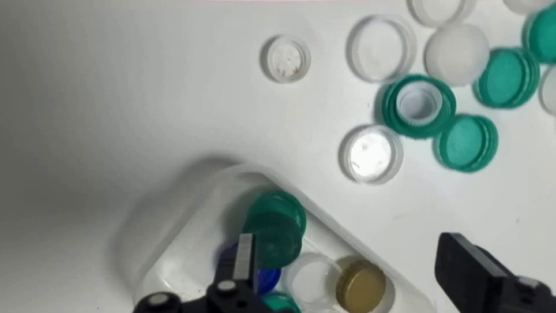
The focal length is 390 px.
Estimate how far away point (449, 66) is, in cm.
26.0
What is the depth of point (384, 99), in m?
0.257
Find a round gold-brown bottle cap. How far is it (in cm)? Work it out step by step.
Pixel: (362, 288)
Edge pixels: (346, 310), (375, 265)
Size in the image = sqrt((375 - 346)^2 + (310 - 265)^2) = 54 px
Physical size: about 3.9 cm
Distance = focal length * physical size / size in the image = 390 * 3.9 / 54 = 28.2 cm
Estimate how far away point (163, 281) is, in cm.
27.2
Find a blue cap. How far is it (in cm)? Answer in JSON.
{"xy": [268, 279], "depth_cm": 27.1}
